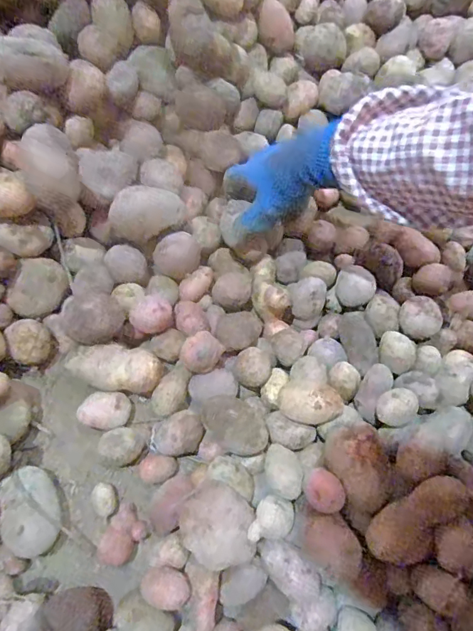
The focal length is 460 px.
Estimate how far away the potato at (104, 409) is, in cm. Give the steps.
Endpoints: (76, 411), (131, 411)
Real span ≈ 5.4 cm
Apparent span = 131 - 76 = 55 px
Depth = focal length × real span / apparent span = 460 × 5.4 / 55 = 45.2 cm
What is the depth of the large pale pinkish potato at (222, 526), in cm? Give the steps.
Endpoints: (215, 480), (215, 571)
Real span ≈ 7.9 cm
Apparent span = 571 - 480 = 91 px
Depth = focal length × real span / apparent span = 460 × 7.9 / 91 = 39.9 cm
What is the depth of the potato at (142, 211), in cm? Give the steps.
Endpoints: (108, 215), (186, 215)
Real span ≈ 8.0 cm
Apparent span = 186 - 108 = 78 px
Depth = focal length × real span / apparent span = 460 × 8.0 / 78 = 47.2 cm
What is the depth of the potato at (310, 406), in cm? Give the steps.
Endpoints: (277, 400), (343, 407)
Real span ≈ 6.3 cm
Apparent span = √((343 - 277)² + (407 - 400)²) = 66 px
Depth = focal length × real span / apparent span = 460 × 6.3 / 66 = 43.9 cm
